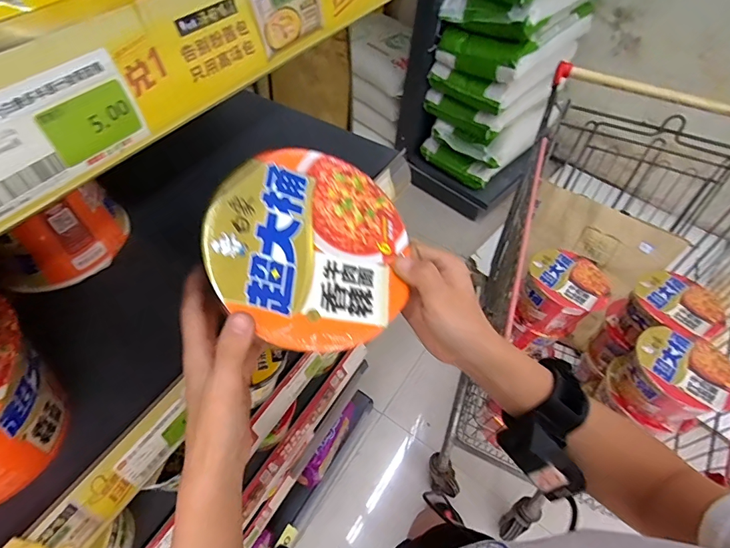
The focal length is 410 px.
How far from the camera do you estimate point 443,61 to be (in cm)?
163.7

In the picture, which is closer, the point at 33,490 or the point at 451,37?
the point at 33,490

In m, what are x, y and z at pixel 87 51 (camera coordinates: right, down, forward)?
(-0.115, -0.092, 0.165)

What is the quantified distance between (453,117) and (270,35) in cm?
167.0

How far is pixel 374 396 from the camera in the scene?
53.79 inches

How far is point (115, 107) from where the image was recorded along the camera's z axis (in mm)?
177

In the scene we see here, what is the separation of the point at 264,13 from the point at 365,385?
4.121 feet

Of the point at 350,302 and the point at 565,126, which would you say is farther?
the point at 565,126

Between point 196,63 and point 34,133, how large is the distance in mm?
83

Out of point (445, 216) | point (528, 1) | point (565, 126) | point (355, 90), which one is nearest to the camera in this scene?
point (565, 126)

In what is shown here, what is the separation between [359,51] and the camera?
2015mm

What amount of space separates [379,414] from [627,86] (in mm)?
1113

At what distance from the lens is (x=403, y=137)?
6.540 feet

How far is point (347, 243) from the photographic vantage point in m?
0.298

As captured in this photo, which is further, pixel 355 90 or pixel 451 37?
pixel 355 90

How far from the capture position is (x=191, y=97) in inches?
8.10

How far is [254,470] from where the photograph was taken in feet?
2.296

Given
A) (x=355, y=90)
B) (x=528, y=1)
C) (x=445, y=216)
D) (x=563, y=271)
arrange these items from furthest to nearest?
(x=355, y=90)
(x=445, y=216)
(x=528, y=1)
(x=563, y=271)

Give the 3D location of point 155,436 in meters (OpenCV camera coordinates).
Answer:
(-0.179, 0.139, 0.341)

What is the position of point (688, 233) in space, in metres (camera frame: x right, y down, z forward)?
(1.489, -0.186, 2.003)

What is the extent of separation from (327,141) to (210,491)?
533mm

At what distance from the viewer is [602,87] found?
3.365 ft

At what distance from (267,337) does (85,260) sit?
0.949 feet
